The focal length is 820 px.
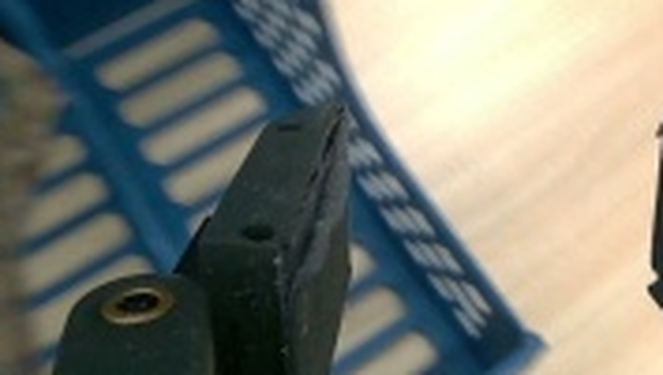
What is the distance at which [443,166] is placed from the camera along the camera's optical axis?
0.384 m

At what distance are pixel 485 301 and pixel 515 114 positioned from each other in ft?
0.424

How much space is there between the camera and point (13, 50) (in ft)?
1.232

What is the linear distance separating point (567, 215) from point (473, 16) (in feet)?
0.388

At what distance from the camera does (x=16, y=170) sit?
0.384 metres

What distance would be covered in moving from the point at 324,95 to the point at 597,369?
164 millimetres

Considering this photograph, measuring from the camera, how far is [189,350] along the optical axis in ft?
0.222

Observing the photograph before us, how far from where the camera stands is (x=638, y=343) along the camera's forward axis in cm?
34.3

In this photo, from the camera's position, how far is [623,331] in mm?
346

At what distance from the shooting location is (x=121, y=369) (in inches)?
2.61

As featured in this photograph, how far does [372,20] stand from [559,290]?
0.552 ft

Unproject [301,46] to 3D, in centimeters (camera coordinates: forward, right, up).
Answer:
(33.1, -1.1, 5.7)

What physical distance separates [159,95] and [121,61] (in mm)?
28

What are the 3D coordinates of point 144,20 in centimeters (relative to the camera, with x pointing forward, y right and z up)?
(42.6, -9.4, 8.6)

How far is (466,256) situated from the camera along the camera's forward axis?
28.5cm

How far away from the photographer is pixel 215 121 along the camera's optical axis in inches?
15.82

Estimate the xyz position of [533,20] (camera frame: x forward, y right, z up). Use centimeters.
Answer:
(41.3, 10.7, 8.8)
